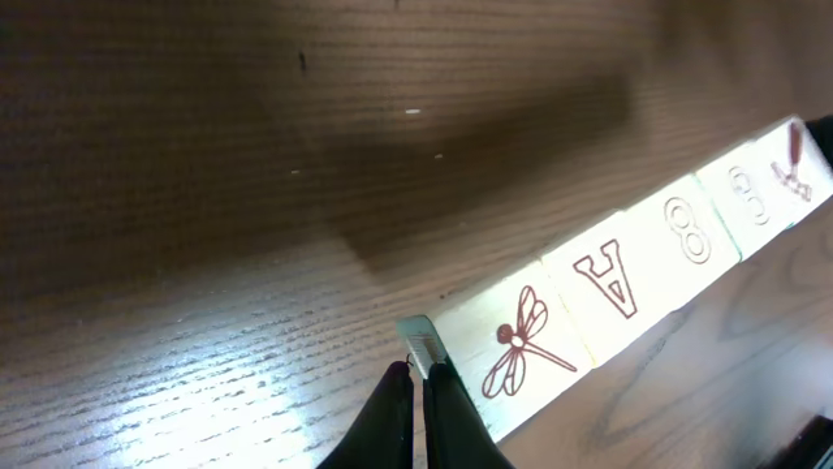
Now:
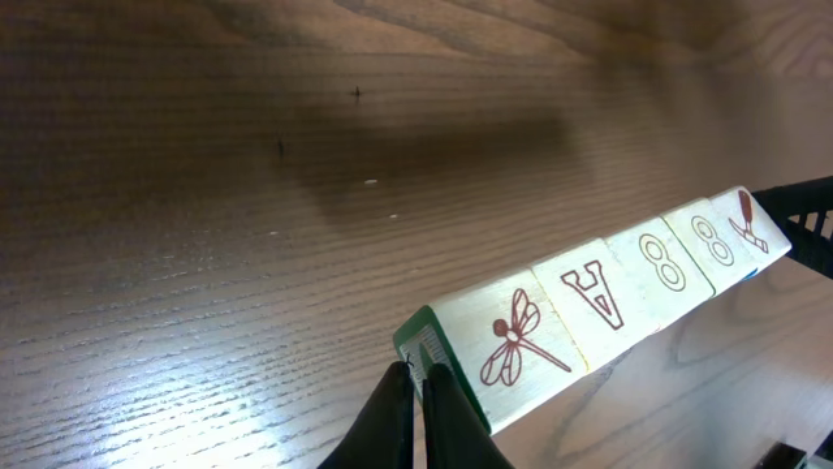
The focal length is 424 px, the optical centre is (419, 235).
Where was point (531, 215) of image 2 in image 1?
[591, 162]
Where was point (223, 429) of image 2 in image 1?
[238, 411]
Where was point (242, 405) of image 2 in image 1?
[261, 383]
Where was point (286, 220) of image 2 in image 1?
[311, 157]
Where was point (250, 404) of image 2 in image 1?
[270, 381]
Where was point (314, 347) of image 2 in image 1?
[345, 313]
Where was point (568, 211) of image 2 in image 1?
[630, 160]
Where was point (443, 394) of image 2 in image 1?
on the gripper
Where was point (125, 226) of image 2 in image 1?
[104, 156]
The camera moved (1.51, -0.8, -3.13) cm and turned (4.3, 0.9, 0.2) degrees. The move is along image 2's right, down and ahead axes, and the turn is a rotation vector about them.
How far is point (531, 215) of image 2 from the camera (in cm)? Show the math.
Match in image 1: (591, 162)
Lens distortion: small
Without the rotation = (591, 162) rotated by (-4.3, -0.9, -0.2) degrees = (581, 194)
Parallax in x = 581 - 531 = 50 px
Pixels from centre = 581 - 419 = 162 px
Depth = (focal length * move right - pixels from centre * move ahead) / parallax = (424 * 1.51 - 162 * (-3.13)) / 50 = (640.24 - (-507.06)) / 50 = 1147.3 / 50 = 22.9 cm
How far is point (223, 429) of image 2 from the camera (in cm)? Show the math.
Match in image 1: (238, 411)
Lens distortion: small
Without the rotation = (238, 411) rotated by (-4.3, -0.9, -0.2) degrees = (224, 452)
Parallax in y = 452 - 429 = 23 px
Pixels from centre = 452 - 235 = 217 px
Depth = (focal length * move down - pixels from centre * move ahead) / parallax = (424 * (-0.8) - 217 * (-3.13)) / 23 = (-339.2 - (-679.21)) / 23 = 340.01 / 23 = 14.8 cm
